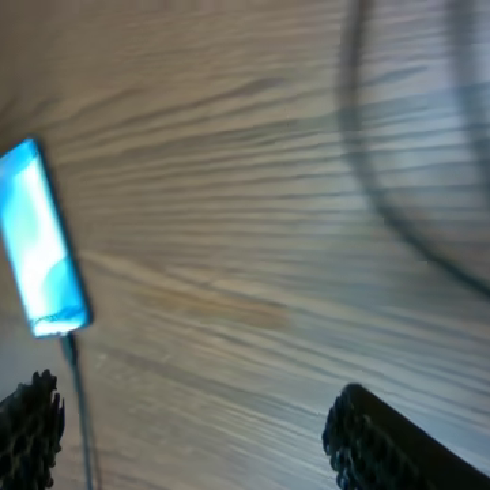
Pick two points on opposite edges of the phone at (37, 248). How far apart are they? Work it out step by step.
Real size ≈ 16.0 cm
Edge pixels: (8, 152), (64, 334)
Size in the image = sqrt((64 - 8)^2 + (334 - 152)^2) = 190 px
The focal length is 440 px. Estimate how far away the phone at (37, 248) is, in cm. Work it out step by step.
Depth = focal length * real size / size in the image = 440 * 16.0 / 190 = 37.1 cm
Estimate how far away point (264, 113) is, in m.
0.26
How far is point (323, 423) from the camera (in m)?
0.26
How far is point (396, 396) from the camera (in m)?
0.24
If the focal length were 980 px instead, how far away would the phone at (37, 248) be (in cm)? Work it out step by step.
Depth = focal length * real size / size in the image = 980 * 16.0 / 190 = 82.5 cm
